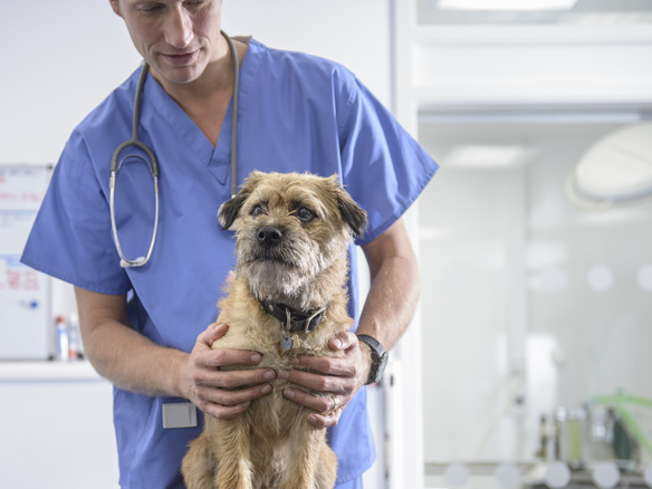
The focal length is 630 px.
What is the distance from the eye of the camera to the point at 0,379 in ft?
9.89

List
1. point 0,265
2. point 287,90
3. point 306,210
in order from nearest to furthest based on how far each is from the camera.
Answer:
point 306,210 → point 287,90 → point 0,265

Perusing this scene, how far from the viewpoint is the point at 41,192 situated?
3.14 metres

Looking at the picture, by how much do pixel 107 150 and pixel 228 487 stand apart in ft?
2.31

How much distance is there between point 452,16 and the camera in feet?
11.1

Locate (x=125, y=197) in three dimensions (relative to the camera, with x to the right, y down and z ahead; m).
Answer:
(-0.40, -0.10, 1.24)

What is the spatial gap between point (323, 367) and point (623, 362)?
313cm

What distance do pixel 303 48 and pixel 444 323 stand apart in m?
1.65

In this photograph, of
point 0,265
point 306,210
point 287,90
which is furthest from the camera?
point 0,265

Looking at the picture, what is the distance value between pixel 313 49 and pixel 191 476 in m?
2.57

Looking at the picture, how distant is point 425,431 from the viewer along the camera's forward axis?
345 cm

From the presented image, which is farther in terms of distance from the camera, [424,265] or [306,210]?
[424,265]

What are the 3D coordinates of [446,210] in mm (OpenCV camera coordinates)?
(658, -188, 3508)

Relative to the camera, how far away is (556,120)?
11.6 ft

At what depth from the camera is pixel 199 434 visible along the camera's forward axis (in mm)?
1229

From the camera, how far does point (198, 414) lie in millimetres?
1215

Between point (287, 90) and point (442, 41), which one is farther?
point (442, 41)

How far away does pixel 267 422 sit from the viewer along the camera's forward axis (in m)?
1.03

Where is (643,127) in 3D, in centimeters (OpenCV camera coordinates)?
(175, -65, 360)

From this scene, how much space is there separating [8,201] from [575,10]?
10.4ft

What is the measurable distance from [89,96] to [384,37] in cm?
156

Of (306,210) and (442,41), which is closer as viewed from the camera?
(306,210)

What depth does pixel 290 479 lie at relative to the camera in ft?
3.41
